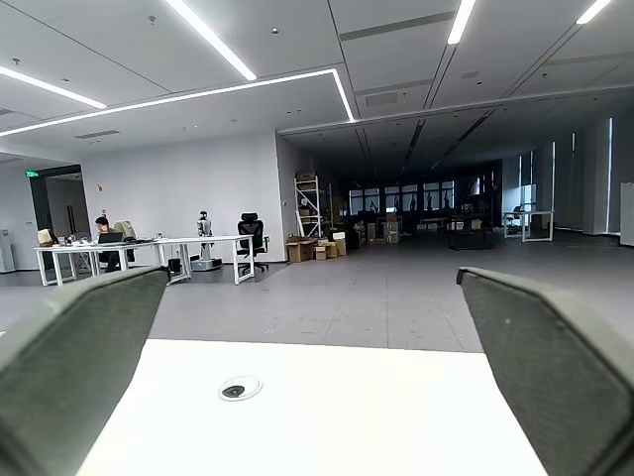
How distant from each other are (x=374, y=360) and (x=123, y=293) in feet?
1.39

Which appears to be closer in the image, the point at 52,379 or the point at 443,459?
the point at 52,379

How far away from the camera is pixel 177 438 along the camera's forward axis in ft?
1.07

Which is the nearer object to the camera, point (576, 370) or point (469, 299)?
point (576, 370)

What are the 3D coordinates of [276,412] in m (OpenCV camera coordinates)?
(-0.046, 0.185, 0.353)

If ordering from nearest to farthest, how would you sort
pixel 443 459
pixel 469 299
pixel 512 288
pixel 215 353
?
pixel 512 288 → pixel 469 299 → pixel 443 459 → pixel 215 353

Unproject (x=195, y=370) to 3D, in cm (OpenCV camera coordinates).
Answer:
(-18.8, 18.1, 47.0)

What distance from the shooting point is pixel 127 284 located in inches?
3.02

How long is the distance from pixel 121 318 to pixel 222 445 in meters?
0.30

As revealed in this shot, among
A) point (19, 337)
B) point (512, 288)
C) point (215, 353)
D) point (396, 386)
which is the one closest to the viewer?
point (19, 337)

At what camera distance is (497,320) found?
3.08 inches

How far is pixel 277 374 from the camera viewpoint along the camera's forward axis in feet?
1.44

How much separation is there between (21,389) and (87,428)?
0.75 inches

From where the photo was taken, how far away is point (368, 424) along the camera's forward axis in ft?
1.04

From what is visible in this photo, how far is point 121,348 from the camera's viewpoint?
7.4cm

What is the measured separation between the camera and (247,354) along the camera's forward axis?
0.51 meters

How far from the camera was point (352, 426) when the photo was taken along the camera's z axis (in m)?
0.32

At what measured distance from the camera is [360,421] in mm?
321

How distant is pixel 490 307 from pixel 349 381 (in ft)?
1.17

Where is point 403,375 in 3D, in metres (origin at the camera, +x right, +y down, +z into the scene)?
(0.116, 0.161, 0.401)

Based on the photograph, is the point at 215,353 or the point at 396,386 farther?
the point at 215,353

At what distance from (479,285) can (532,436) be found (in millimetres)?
37

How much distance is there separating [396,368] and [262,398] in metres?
0.19
